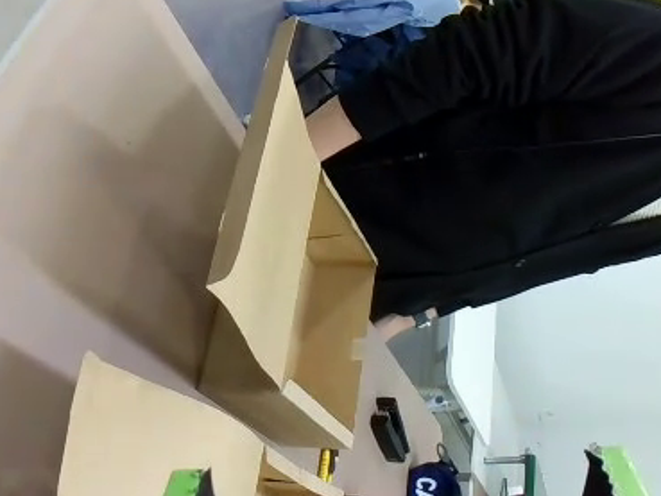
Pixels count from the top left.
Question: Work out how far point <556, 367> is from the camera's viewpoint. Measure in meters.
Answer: 3.989 meters or so.

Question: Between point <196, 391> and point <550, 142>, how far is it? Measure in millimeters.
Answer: It's about 535 millimeters.

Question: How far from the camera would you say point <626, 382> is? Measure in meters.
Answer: 3.879 meters.

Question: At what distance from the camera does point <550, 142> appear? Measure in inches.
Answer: Point <550, 142> sits about 31.4 inches away.

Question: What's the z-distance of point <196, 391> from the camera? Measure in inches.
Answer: That's 22.3 inches.

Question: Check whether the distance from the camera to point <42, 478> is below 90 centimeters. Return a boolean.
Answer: True

